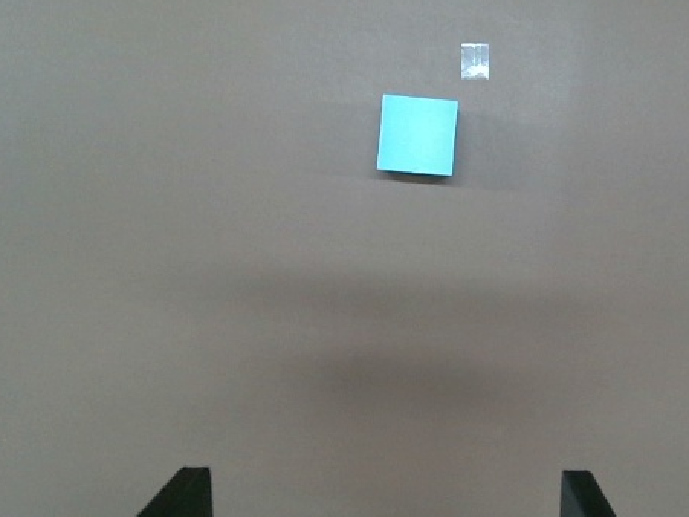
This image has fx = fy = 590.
Ignore everything else; how wide is the small light sky-blue matte cube?

A grasp on the small light sky-blue matte cube requires a jaw opening of about 60 millimeters.

